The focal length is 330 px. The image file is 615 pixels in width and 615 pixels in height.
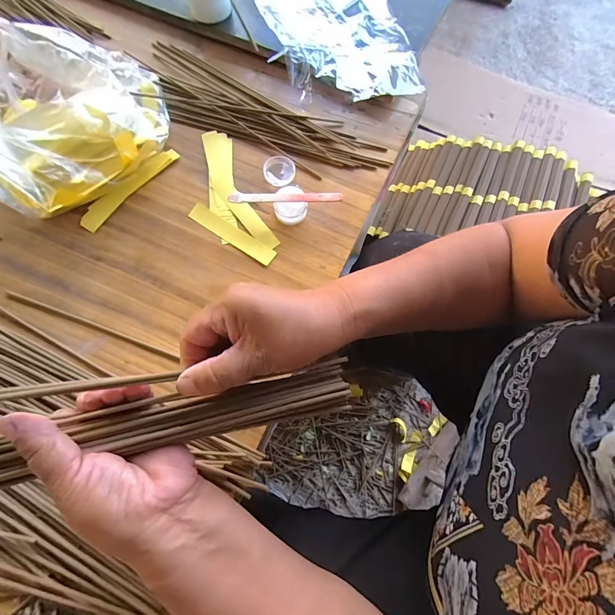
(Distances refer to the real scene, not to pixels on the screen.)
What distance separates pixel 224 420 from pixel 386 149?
0.365m

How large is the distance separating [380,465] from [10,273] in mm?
680

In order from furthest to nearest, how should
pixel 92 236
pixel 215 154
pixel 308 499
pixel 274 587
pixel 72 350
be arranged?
pixel 308 499 > pixel 215 154 > pixel 92 236 > pixel 72 350 > pixel 274 587

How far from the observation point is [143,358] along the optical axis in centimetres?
32.9

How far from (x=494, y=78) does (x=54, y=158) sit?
1.177m

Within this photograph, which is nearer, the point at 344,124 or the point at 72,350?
the point at 72,350

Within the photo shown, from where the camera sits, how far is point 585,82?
1.013 meters

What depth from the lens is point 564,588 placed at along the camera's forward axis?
0.142 metres

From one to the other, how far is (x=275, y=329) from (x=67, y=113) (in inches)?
11.91

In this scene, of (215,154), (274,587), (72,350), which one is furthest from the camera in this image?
(215,154)

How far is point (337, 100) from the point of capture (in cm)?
42.3

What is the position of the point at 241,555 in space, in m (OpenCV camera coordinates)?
(-0.040, 0.152, 0.205)

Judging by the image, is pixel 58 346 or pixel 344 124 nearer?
pixel 58 346

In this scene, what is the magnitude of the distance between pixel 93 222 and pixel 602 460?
0.463 meters

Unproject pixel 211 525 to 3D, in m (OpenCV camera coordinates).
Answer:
(-0.059, 0.135, 0.206)

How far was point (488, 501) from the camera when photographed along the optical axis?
19.8 cm

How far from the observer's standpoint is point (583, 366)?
6.98 inches

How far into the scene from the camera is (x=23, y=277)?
35.3 centimetres

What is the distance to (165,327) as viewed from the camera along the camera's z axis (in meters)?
0.341

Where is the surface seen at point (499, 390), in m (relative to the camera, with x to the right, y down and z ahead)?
(0.136, 0.059, 0.235)

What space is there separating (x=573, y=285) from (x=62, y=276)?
0.459 metres

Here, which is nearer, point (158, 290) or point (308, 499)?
point (158, 290)

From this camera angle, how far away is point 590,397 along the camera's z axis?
0.166 metres
